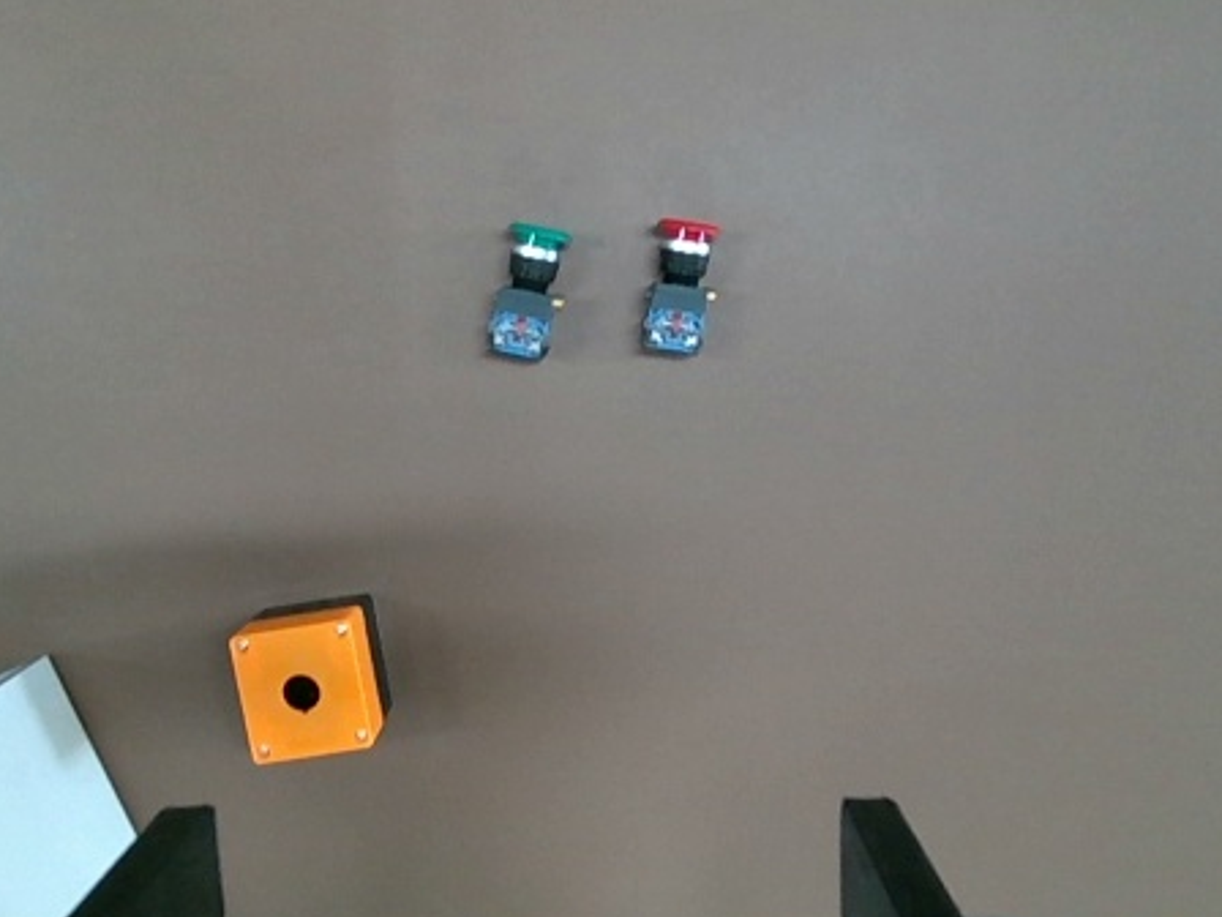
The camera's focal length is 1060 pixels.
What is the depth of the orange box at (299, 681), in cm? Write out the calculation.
Physical size ≈ 8.4 cm
Endpoints: (237, 692), (382, 668)
Apparent size = √((382 − 237)² + (692 − 668)²) = 147 px
Distance from the camera = focal length × physical size / apparent size = 1060 × 8.4 / 147 = 60.6 cm
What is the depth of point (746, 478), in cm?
66.2
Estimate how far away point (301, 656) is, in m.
0.608
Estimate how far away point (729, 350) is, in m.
0.653
